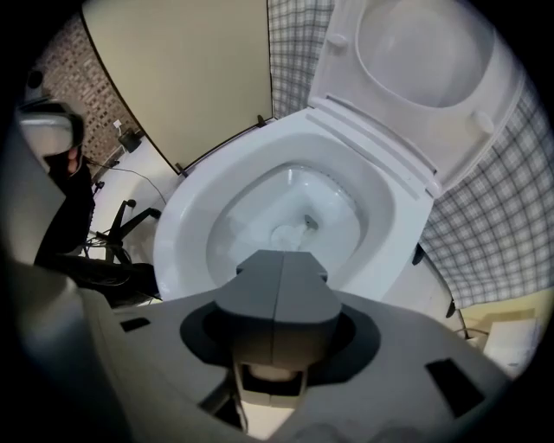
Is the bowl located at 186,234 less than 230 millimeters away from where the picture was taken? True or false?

True.

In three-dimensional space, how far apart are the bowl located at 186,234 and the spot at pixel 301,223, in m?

About 0.372 meters.

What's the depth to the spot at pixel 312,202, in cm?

It's roughly 39.6 centimeters from the lens.

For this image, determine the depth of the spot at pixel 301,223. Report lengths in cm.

47.1 centimeters from the camera.

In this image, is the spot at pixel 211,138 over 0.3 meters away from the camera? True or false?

True.

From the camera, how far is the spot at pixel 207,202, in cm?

20.6 centimeters from the camera.

